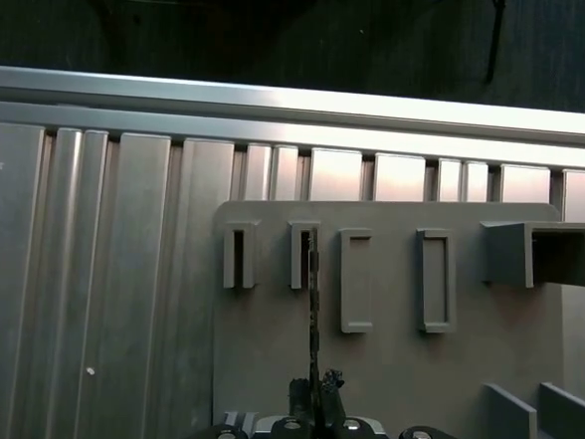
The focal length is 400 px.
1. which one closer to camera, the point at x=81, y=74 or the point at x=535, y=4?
point at x=81, y=74
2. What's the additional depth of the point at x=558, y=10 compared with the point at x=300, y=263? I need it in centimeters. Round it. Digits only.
90
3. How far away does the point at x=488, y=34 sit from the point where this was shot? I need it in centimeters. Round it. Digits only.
110
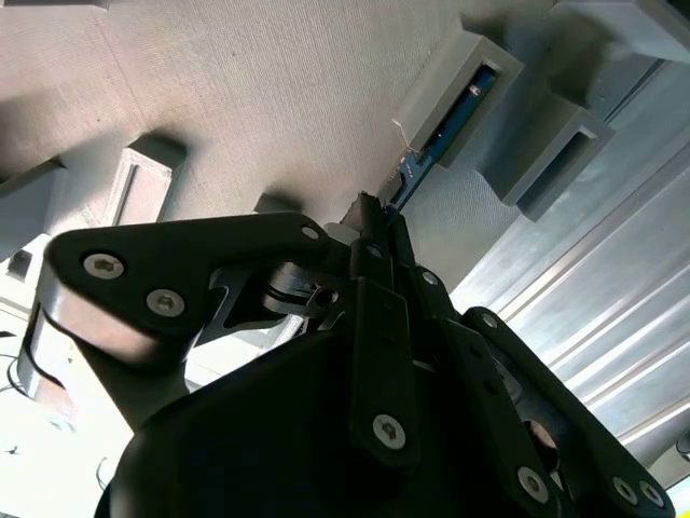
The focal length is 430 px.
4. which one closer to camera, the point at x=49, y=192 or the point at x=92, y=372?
point at x=92, y=372
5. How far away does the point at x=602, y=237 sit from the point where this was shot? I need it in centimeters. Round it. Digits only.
17
